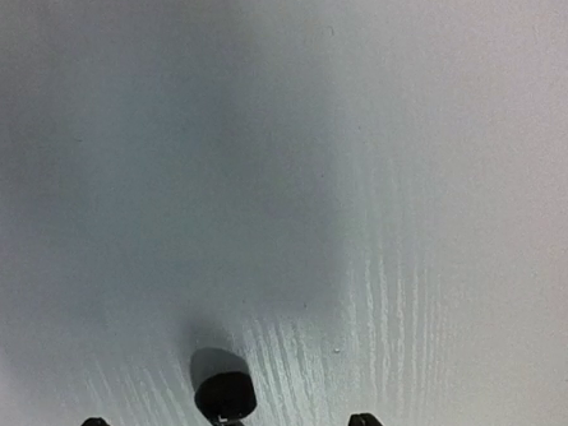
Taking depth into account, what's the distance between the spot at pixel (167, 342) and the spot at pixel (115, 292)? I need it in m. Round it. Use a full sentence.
From the spot at pixel (167, 342) to the spot at pixel (115, 292) it is 0.02 m.

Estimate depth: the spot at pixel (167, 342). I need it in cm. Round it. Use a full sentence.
The spot at pixel (167, 342) lies at roughly 12 cm from the camera.

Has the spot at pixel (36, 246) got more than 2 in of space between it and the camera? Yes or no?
yes

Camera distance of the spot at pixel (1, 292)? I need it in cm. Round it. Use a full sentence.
From the viewpoint of this photo, the spot at pixel (1, 292) is 11 cm away.

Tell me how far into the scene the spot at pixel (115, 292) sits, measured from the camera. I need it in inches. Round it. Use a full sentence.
The depth of the spot at pixel (115, 292) is 4 in.

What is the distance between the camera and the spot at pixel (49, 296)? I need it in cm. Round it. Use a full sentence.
The estimated depth of the spot at pixel (49, 296) from the camera is 11 cm.

